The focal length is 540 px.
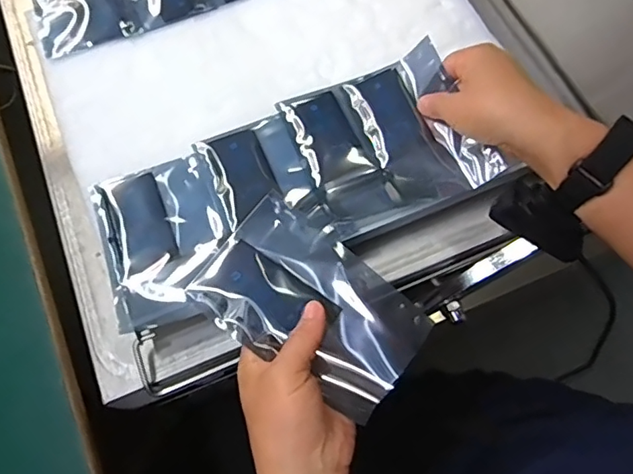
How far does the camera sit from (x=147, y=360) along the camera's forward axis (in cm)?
43.5

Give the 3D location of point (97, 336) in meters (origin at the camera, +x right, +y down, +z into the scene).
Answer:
(-0.181, 0.082, 0.443)

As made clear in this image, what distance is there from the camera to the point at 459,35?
1.709 ft

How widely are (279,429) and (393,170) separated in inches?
9.60

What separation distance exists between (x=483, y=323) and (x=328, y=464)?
29.63 inches

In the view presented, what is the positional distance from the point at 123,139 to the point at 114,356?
190 millimetres

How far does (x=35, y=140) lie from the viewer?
516 mm

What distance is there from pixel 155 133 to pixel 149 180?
47 mm

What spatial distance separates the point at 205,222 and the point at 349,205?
0.12 meters

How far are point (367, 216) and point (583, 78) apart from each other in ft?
0.70

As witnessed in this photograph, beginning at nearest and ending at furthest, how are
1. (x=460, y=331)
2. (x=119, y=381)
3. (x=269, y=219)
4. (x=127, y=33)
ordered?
(x=269, y=219) < (x=119, y=381) < (x=127, y=33) < (x=460, y=331)

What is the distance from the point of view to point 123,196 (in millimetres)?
458

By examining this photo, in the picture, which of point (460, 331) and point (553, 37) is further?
point (460, 331)

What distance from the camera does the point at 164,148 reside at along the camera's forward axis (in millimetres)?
477

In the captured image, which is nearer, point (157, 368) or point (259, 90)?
point (157, 368)

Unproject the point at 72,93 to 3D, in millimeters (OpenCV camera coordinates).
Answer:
(-226, -133, 498)

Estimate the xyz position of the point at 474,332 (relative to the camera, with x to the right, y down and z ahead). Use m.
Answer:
(0.297, 0.179, 1.008)

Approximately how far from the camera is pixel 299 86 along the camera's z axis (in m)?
0.50

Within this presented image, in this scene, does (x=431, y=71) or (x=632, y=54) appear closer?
(x=632, y=54)

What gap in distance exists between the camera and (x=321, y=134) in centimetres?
47.9

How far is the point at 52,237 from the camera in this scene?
473mm

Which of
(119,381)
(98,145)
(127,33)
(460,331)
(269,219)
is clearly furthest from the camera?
(460,331)

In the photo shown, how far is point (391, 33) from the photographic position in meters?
0.52
